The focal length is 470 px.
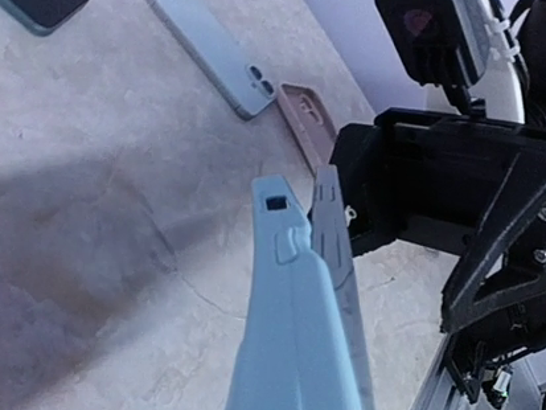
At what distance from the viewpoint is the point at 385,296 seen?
429 mm

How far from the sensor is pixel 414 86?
71.5 cm

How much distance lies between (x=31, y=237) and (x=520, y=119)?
0.777 ft

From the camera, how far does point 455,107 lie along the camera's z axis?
0.21m

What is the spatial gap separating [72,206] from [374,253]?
1.009 ft

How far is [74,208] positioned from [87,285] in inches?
1.64

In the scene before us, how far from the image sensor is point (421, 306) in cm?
47.8

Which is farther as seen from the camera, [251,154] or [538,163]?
[251,154]

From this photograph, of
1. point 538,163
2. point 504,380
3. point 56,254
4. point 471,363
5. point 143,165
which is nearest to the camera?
point 538,163

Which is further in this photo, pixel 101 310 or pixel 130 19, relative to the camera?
pixel 130 19

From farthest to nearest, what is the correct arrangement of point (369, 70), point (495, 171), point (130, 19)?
point (369, 70) > point (130, 19) > point (495, 171)

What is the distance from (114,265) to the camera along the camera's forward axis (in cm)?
23.2

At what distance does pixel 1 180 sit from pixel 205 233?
0.13 m

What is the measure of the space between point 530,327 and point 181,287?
1.340 feet

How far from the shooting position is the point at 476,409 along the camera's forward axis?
1.502 ft

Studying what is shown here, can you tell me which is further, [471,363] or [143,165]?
[471,363]

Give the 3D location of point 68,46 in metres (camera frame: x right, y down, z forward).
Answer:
(-0.135, -0.102, 0.274)

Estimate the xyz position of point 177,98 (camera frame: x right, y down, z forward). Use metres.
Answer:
(-0.071, -0.079, 0.337)

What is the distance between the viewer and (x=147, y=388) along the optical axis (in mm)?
210

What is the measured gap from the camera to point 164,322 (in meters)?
0.24

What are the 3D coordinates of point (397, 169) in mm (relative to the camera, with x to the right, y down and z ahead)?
(61, -17, 225)

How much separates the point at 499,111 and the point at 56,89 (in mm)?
241

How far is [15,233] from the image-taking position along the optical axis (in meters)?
0.20
